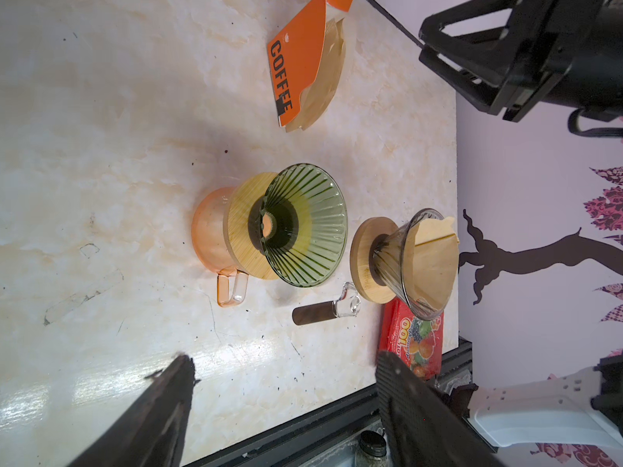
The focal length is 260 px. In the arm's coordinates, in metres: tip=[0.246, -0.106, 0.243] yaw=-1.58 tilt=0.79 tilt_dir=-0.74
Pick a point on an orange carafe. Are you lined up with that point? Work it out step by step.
Orange carafe: at (208, 234)
Spot straight below the gripper: (161, 289)
Offset right in the image: about 0.042 m
Offset up in the image: about 0.056 m
Image right, in the arm's axes = (cos(yaw), sin(yaw)) = (cos(-1.58), sin(-1.58)) = (-0.009, -1.000)
Image up, in the arm's axes = (-sin(yaw), cos(yaw)) = (1.000, -0.009)
Move = offset right * image right + offset up * image up = 0.042 * (-0.009, -1.000) + 0.056 * (1.000, -0.009) = (0.056, -0.043) m
Target = tip + move = (0.246, -0.106) + (0.056, -0.043) = (0.302, -0.149) m
Distance to move = sqrt(0.056^2 + (-0.043)^2) = 0.071 m
Lined up (within 0.02 m)? 0.071 >= 0.02, so no
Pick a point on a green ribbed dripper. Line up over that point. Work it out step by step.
Green ribbed dripper: at (303, 230)
Spot straight below the gripper: (161, 289)
Offset right in the image: about 0.113 m
Offset up in the image: about 0.059 m
Image right, in the arm's axes = (cos(yaw), sin(yaw)) = (cos(-1.58), sin(-1.58)) = (-0.009, -1.000)
Image up, in the arm's axes = (-sin(yaw), cos(yaw)) = (1.000, -0.009)
Move = offset right * image right + offset up * image up = 0.113 * (-0.009, -1.000) + 0.059 * (1.000, -0.009) = (0.058, -0.114) m
Target = tip + move = (0.246, -0.106) + (0.058, -0.114) = (0.304, -0.220) m
Distance to move = sqrt(0.058^2 + (-0.114)^2) = 0.128 m
Lined up already (within 0.02 m)? 0.128 >= 0.02, so no
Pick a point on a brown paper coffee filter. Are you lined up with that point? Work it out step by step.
Brown paper coffee filter: at (432, 263)
Spot straight below the gripper: (161, 289)
Offset right in the image: about 0.256 m
Offset up in the image: about 0.024 m
Image right, in the arm's axes = (cos(yaw), sin(yaw)) = (cos(-1.58), sin(-1.58)) = (-0.009, -1.000)
Image up, in the arm's axes = (-sin(yaw), cos(yaw)) = (1.000, -0.009)
Move = offset right * image right + offset up * image up = 0.256 * (-0.009, -1.000) + 0.024 * (1.000, -0.009) = (0.022, -0.256) m
Target = tip + move = (0.246, -0.106) + (0.022, -0.256) = (0.268, -0.362) m
Distance to move = sqrt(0.022^2 + (-0.256)^2) = 0.257 m
Lined up (within 0.02 m)? 0.257 >= 0.02, so no
